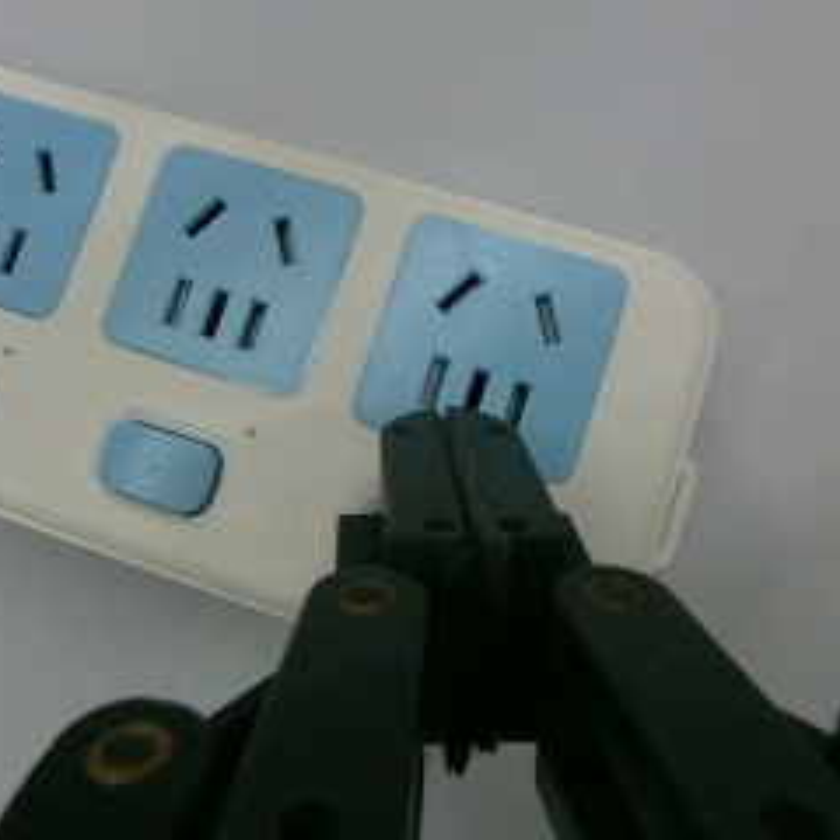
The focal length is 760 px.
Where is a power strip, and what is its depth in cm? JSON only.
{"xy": [64, 302], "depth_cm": 12.1}
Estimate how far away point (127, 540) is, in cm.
11.6
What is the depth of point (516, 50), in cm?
15.1
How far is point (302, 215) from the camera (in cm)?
11.9
